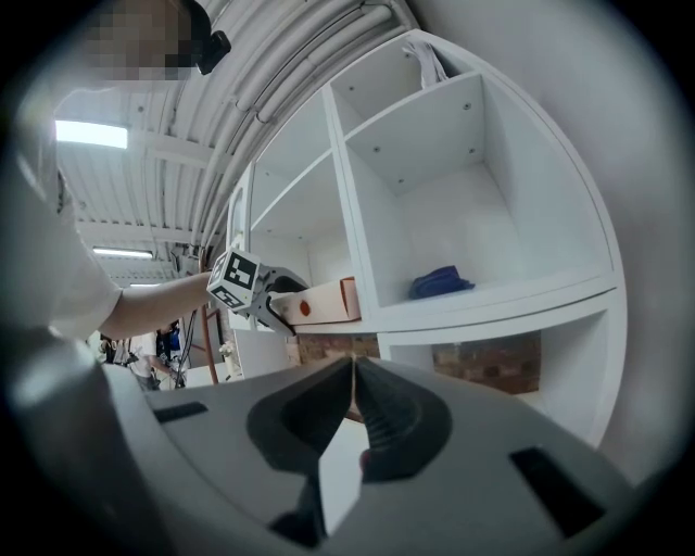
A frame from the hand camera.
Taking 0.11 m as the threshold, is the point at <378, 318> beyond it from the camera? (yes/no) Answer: yes
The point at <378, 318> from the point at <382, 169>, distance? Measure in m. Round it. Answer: 0.32
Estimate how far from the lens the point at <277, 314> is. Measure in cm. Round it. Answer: 31
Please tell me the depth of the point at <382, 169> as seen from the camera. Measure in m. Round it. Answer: 0.33
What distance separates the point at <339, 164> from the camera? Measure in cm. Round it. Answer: 25
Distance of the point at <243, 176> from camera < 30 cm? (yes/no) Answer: no
